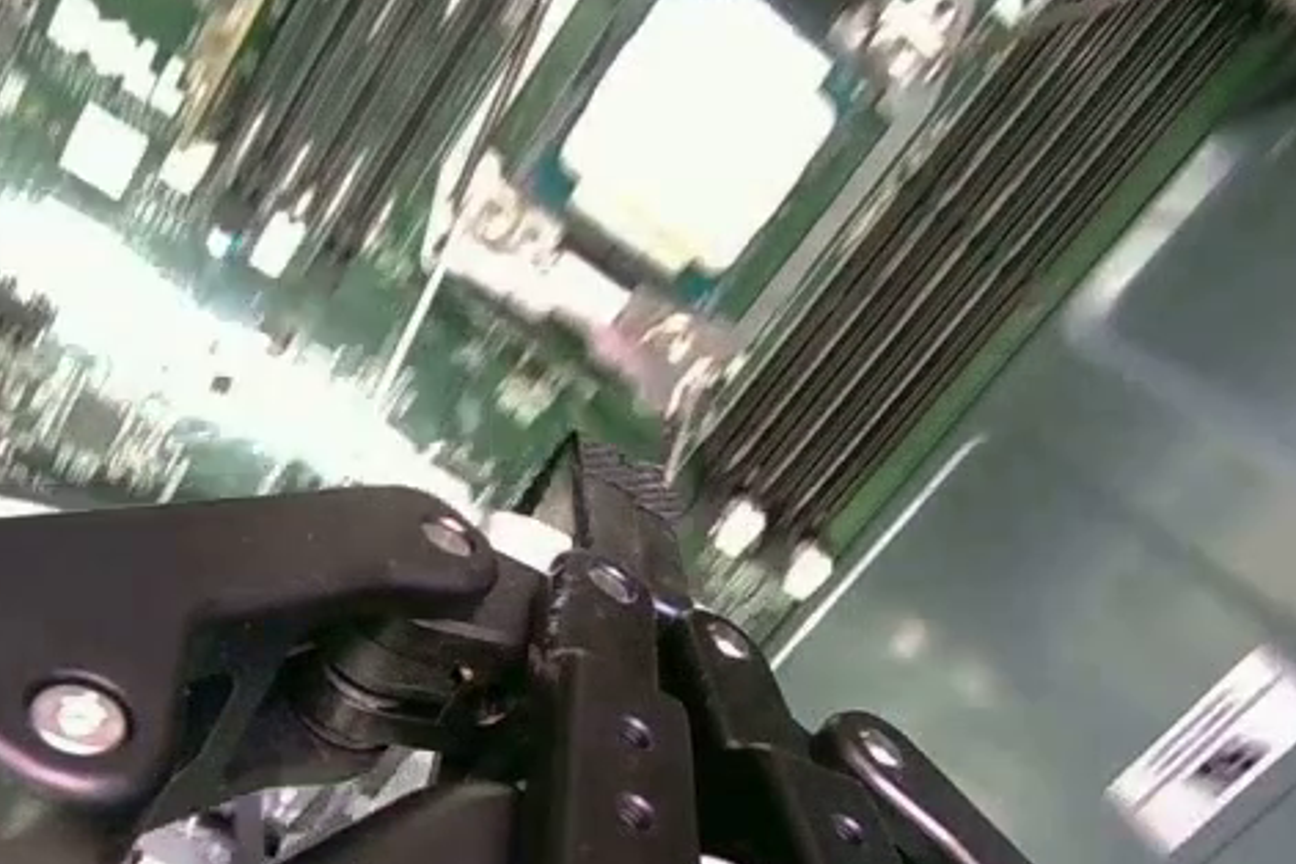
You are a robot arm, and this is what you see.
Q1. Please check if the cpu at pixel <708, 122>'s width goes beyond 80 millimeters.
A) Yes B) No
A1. B

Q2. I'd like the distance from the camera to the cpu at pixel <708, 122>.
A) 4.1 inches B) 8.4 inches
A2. B

